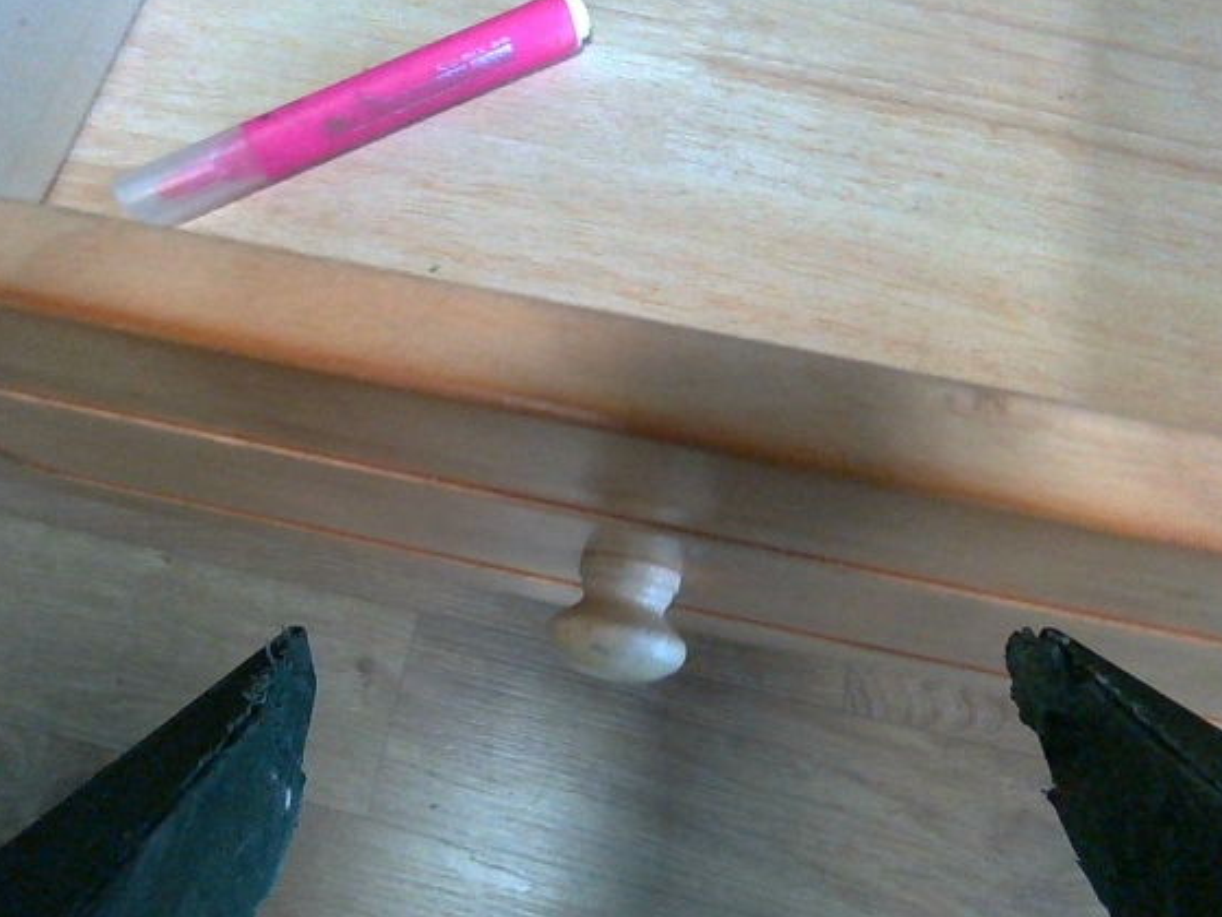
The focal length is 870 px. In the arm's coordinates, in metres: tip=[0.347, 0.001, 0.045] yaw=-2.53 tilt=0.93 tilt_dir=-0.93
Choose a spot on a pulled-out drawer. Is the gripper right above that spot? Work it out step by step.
Pulled-out drawer: at (799, 422)
Going straight down, the gripper lands at: (607, 789)
Gap right in the image ≈ 0.015 m
Gap up in the image ≈ 0.019 m
Image right, in the arm's axes = (cos(yaw), sin(yaw)) = (cos(-2.53), sin(-2.53)) = (-0.819, -0.574)
Image up, in the arm's axes = (-sin(yaw), cos(yaw)) = (0.574, -0.819)
Move = gap right × image right + gap up × image up = 0.015 × (-0.819, -0.574) + 0.019 × (0.574, -0.819) = (-0.001, -0.024) m
New position = tip + move = (0.347, 0.001) + (-0.001, -0.024) = (0.346, -0.023) m
Distance to move = √((-0.001)² + (-0.024)²) = 0.024 m
Lined up (within 0.02 m)? 0.024 ≥ 0.02, so no
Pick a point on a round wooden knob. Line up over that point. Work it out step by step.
Round wooden knob: at (620, 610)
Going straight down, the gripper lands at: (607, 789)
Gap right in the image ≈ -0.002 m
Gap up in the image ≈ 0.015 m
Image right, in the arm's axes = (cos(yaw), sin(yaw)) = (cos(-2.53), sin(-2.53)) = (-0.819, -0.574)
Image up, in the arm's axes = (-sin(yaw), cos(yaw)) = (0.574, -0.819)
Move = gap right × image right + gap up × image up = -0.002 × (-0.819, -0.574) + 0.015 × (0.574, -0.819) = (0.010, -0.011) m
New position = tip + move = (0.347, 0.001) + (0.010, -0.011) = (0.357, -0.010) m
Distance to move = √(0.010² + (-0.011)²) = 0.015 m
Lined up before the move (within 0.02 m)? 0.015 < 0.02, so yes
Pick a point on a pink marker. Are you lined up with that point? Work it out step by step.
Pink marker: at (352, 105)
Going straight down, the gripper lands at: (607, 789)
Gap right in the image ≈ -0.069 m
Gap up in the image ≈ 0.149 m
Image right, in the arm's axes = (cos(yaw), sin(yaw)) = (cos(-2.53), sin(-2.53)) = (-0.819, -0.574)
Image up, in the arm's axes = (-sin(yaw), cos(yaw)) = (0.574, -0.819)
Move = gap right × image right + gap up × image up = -0.069 × (-0.819, -0.574) + 0.149 × (0.574, -0.819) = (0.142, -0.082) m
New position = tip + move = (0.347, 0.001) + (0.142, -0.082) = (0.489, -0.081) m
Distance to move = √(0.142² + (-0.082)²) = 0.164 m
Lined up (within 0.02 m)? 0.164 ≥ 0.02, so no
